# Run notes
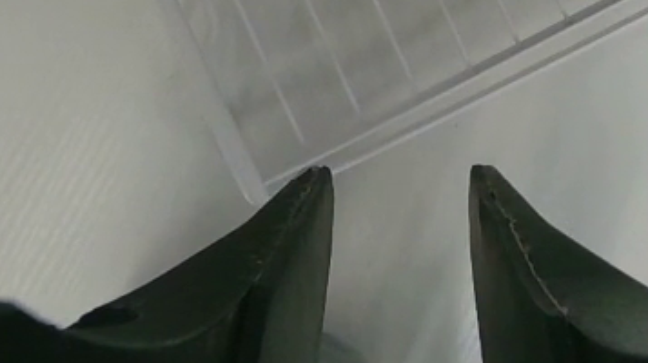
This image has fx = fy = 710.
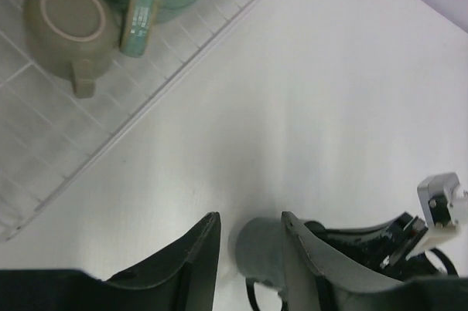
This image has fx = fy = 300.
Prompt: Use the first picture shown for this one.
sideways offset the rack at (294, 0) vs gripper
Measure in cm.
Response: That's 5.0 cm left.

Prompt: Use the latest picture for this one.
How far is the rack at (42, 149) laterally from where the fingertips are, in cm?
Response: Just about 19.6 cm left.

